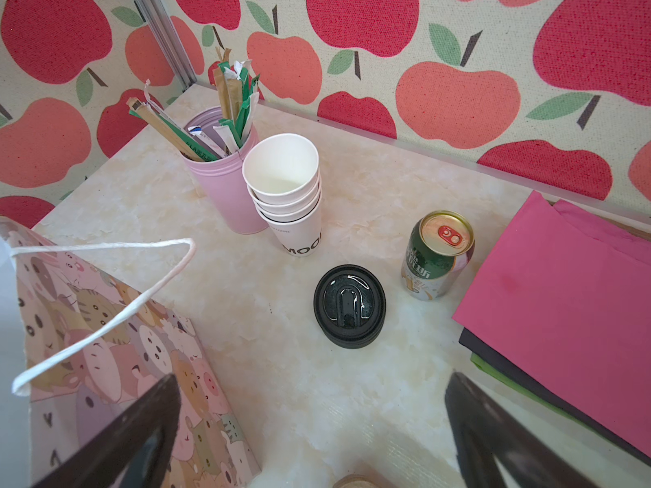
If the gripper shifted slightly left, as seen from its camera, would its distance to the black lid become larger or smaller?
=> larger
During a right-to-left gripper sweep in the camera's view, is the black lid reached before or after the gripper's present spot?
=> before
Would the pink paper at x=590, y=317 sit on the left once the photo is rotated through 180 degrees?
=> yes
